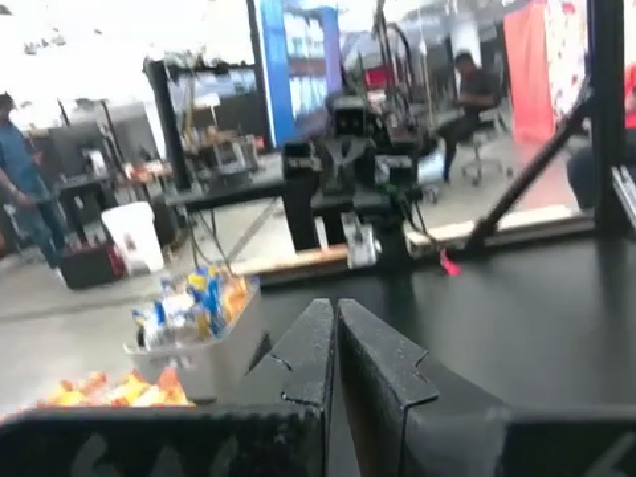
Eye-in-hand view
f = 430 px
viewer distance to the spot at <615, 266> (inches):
24.4
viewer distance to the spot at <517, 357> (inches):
18.8
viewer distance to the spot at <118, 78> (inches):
176.3
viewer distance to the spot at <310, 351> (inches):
2.9
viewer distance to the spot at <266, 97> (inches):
40.5
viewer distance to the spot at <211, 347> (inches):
19.2
